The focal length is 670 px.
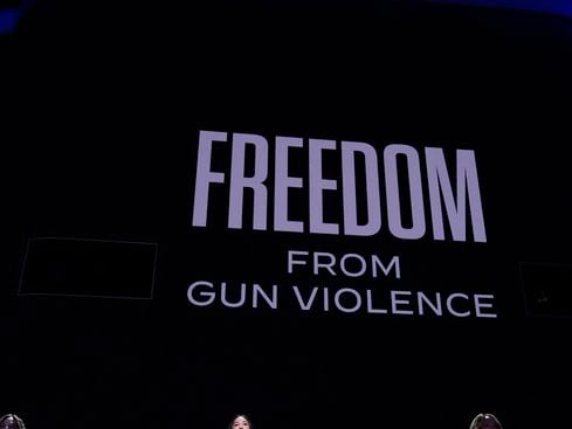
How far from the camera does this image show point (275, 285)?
5.47 metres

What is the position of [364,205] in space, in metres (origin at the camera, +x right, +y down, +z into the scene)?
(0.69, -0.08, 5.88)

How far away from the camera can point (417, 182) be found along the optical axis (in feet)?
19.7

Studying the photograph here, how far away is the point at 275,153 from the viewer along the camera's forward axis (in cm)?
603

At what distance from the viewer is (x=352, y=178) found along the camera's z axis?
5978 millimetres

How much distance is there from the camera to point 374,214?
5.82 metres

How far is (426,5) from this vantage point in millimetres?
7067

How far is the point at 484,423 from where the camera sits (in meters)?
4.33

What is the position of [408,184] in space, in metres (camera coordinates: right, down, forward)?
(1.11, -0.27, 6.01)

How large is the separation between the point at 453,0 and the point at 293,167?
2746 mm

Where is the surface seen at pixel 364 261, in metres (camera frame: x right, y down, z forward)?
(0.66, 0.39, 5.63)

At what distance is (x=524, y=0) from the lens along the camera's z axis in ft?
23.6

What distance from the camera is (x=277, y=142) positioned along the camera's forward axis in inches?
240
